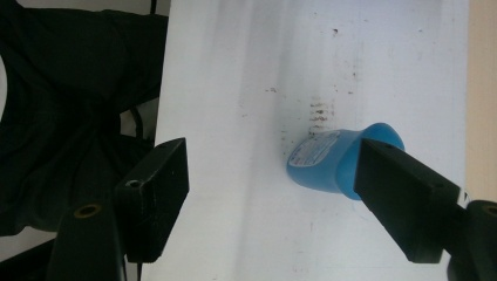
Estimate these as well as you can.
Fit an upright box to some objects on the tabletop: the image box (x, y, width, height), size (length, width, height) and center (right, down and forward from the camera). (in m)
- blue plastic bottle: [287, 123, 117, 77], [0.082, 0.045, 0.163], [0.091, 0.018, 0.306] m

